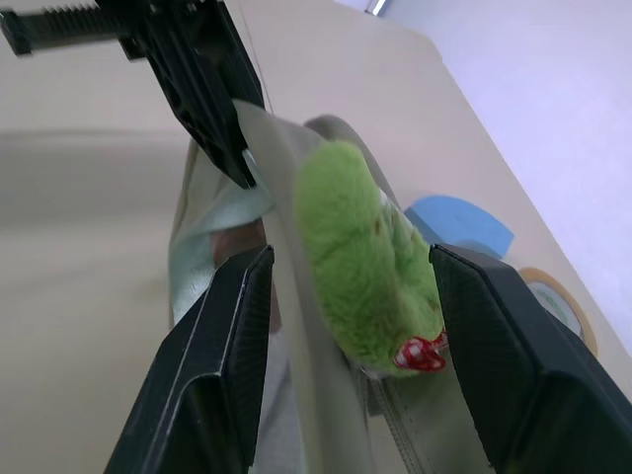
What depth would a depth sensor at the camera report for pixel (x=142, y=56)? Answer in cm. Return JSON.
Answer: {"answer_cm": 15.2}
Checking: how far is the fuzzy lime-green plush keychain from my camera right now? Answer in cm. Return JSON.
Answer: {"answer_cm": 9.0}
